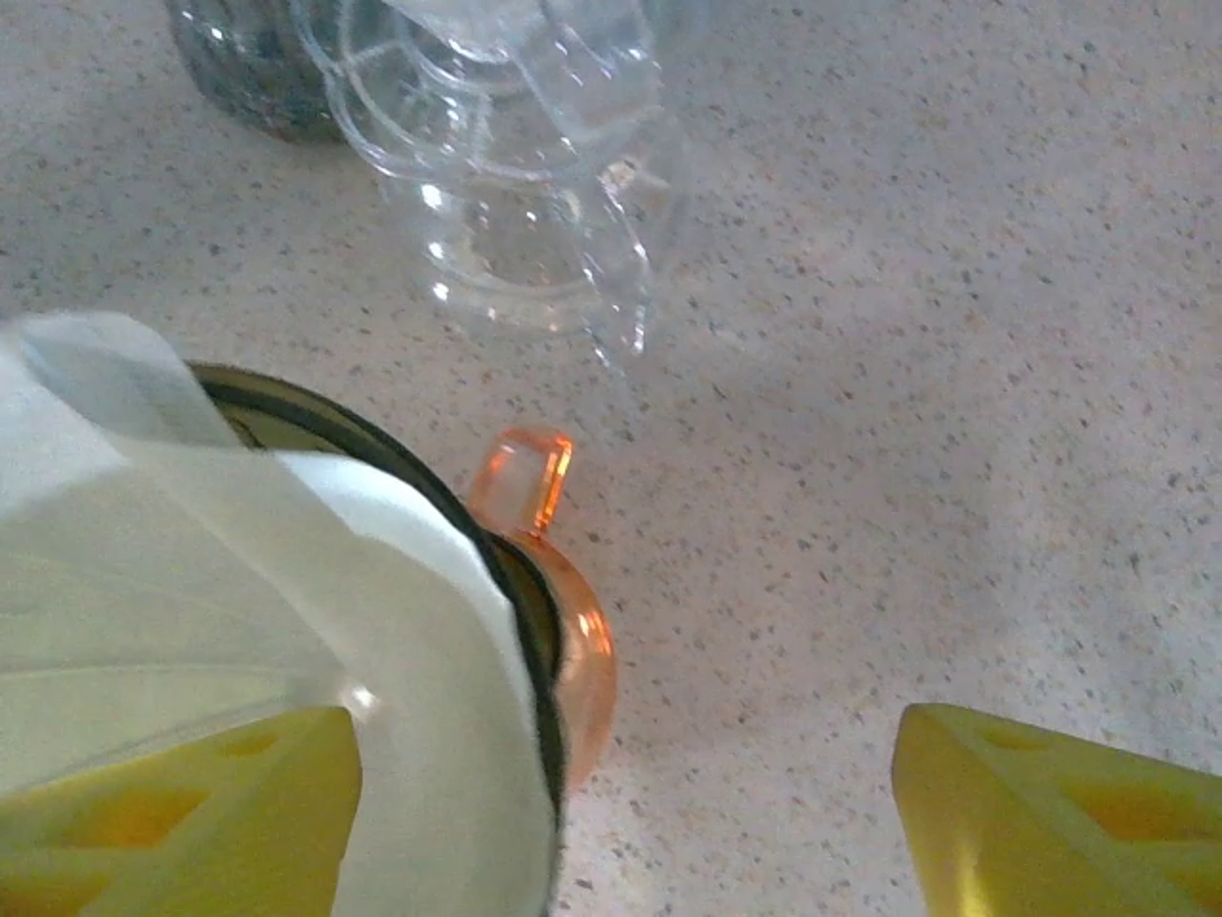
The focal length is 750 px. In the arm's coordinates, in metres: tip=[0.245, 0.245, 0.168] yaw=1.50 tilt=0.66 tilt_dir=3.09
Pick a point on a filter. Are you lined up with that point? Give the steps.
Filter: pixel (249, 631)
Spot straight below the gripper: (629, 665)
Gap right in the image ≈ -0.066 m
Gap up in the image ≈ 0.013 m
Image right, in the arm's axes = (cos(yaw), sin(yaw)) = (cos(1.50), sin(1.50)) = (0.071, 0.997)
Image up, in the arm's axes = (-sin(yaw), cos(yaw)) = (-0.997, 0.071)
Move = gap right * image right + gap up * image up = -0.066 * (0.071, 0.997) + 0.013 * (-0.997, 0.071) = (-0.018, -0.065) m
New position = tip + move = (0.245, 0.245) + (-0.018, -0.065) = (0.227, 0.180) m
Length of the move = sqrt((-0.018)^2 + (-0.065)^2) = 0.067 m
Lined up (within 0.02 m)? 0.067 >= 0.02, so no
